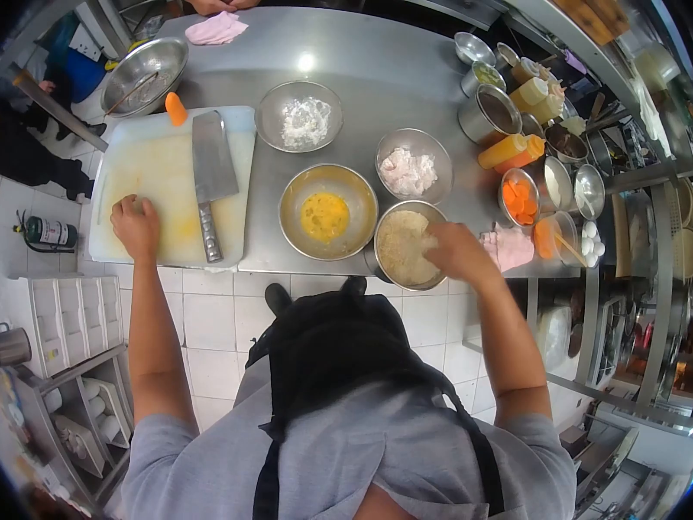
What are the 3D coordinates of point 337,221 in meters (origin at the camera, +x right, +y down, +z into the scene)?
(-0.018, -0.074, 0.514)

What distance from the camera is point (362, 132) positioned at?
62.4 centimetres

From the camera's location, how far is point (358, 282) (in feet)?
4.456

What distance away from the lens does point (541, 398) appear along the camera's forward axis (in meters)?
0.274

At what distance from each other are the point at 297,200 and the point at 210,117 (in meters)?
0.278

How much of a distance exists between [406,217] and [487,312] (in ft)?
0.767

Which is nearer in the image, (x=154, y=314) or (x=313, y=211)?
(x=154, y=314)

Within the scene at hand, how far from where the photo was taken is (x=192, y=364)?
1.229 m

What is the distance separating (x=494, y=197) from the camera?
61.5 centimetres

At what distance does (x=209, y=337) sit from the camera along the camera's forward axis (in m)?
1.246

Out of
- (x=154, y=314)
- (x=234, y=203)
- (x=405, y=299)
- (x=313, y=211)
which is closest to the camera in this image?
(x=154, y=314)

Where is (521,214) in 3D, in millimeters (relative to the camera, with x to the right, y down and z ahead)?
(460, -119, 585)

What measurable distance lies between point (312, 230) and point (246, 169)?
177mm

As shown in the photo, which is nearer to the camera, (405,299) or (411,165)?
(411,165)

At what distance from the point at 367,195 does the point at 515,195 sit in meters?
0.423

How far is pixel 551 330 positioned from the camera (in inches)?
39.10

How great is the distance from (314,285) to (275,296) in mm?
212

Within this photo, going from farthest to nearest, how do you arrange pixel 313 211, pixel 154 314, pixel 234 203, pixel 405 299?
pixel 405 299 → pixel 313 211 → pixel 234 203 → pixel 154 314

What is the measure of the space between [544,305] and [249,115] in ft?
4.763

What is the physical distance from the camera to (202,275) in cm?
126.3

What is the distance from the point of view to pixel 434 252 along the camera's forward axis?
37.9 centimetres

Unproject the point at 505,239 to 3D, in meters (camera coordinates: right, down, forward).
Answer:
(0.397, -0.050, 0.580)
